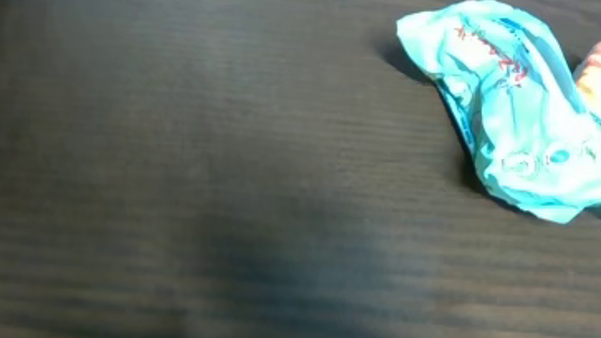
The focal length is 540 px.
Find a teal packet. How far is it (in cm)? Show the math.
Pixel: (482, 48)
Opposite edges: (457, 4), (577, 213)
Size in pixels = √((577 − 457)² + (213 − 4)²) = 241 px
Physical size ≈ 10.3 cm
Depth = focal length × physical size / size in pixels = 540 × 10.3 / 241 = 23.1 cm
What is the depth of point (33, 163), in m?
0.20
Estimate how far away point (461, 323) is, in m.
0.20
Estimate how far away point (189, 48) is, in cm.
24.0
